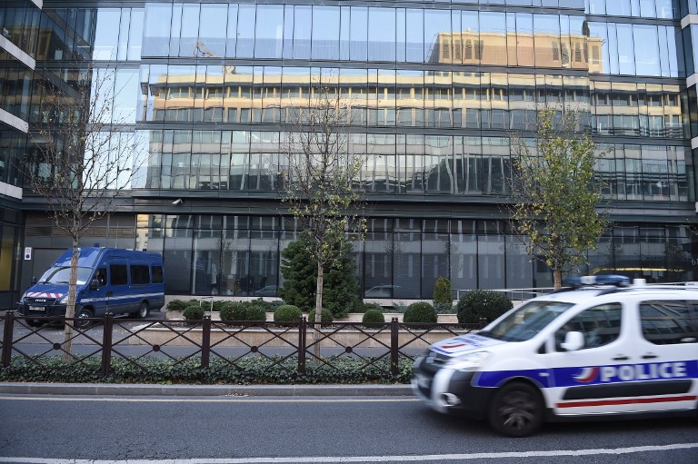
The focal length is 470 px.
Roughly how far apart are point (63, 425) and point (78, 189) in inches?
219

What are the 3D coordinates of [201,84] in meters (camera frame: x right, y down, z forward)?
(-7.72, -7.70, 24.50)

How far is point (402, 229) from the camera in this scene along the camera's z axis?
24.4 metres

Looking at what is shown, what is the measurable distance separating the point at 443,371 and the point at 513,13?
80.6ft

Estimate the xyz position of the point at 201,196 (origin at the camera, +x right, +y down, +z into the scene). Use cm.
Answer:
(-750, -180, 2380)

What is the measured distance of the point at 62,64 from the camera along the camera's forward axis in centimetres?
2548

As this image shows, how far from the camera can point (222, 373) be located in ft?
27.8

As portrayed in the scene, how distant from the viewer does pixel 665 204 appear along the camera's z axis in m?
25.3

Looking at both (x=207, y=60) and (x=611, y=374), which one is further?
(x=207, y=60)

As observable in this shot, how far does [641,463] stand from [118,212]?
25.3 meters

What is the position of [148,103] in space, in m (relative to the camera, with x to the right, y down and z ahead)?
(-10.50, -6.71, 24.55)

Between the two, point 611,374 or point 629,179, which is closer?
point 611,374

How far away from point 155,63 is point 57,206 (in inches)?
349

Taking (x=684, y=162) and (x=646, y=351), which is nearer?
(x=646, y=351)

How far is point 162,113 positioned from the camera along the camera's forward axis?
80.1 feet

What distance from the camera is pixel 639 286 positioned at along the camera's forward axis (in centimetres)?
635

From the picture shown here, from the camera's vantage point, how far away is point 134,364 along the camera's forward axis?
8.48 meters

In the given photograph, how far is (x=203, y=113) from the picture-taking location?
24.4 meters

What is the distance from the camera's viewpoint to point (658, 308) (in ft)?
19.7

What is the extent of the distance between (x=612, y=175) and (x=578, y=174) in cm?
1376

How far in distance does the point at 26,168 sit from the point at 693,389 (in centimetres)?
2801
